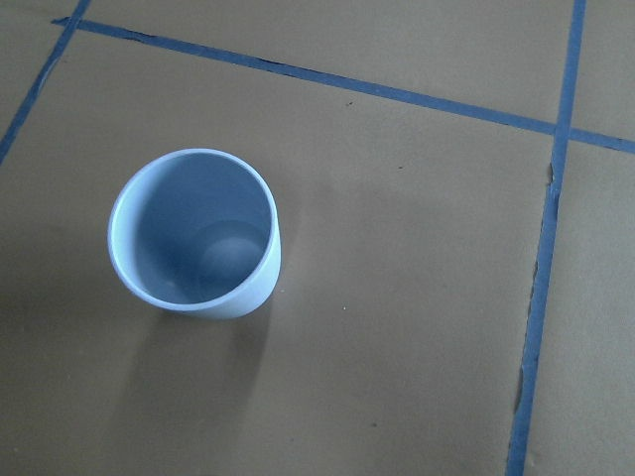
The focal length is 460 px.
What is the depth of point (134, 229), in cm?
23.6
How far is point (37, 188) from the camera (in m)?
0.335
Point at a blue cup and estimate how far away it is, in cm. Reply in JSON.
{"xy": [194, 232], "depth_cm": 30.2}
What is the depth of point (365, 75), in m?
0.359
